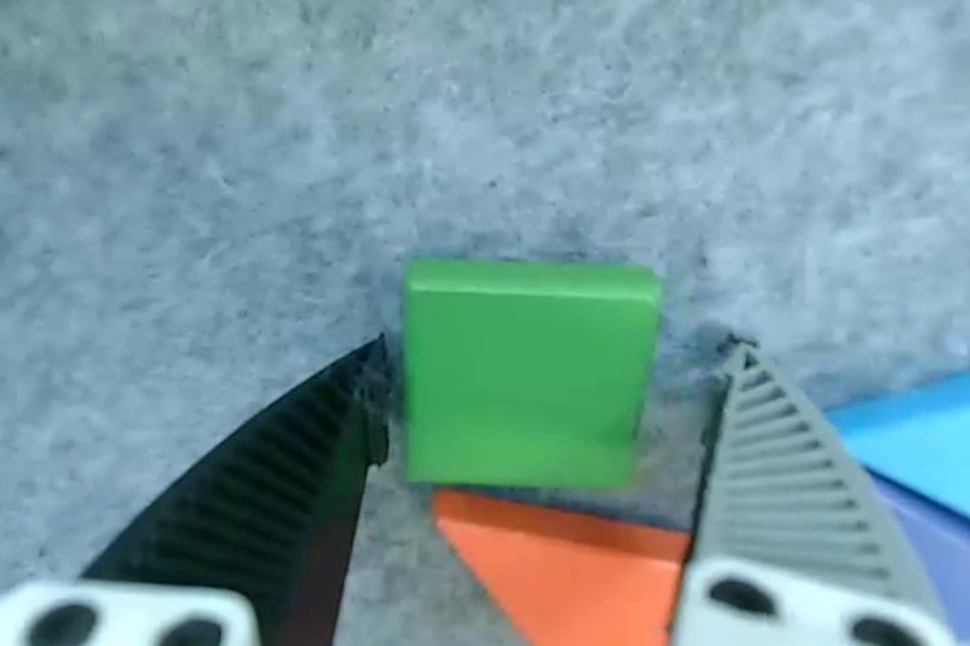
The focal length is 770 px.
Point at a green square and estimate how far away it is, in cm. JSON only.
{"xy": [527, 376], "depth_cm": 10.8}
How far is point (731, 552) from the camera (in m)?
0.080
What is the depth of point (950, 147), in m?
0.104
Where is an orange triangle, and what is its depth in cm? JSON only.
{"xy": [570, 575], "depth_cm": 12.2}
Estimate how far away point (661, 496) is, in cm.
12.7
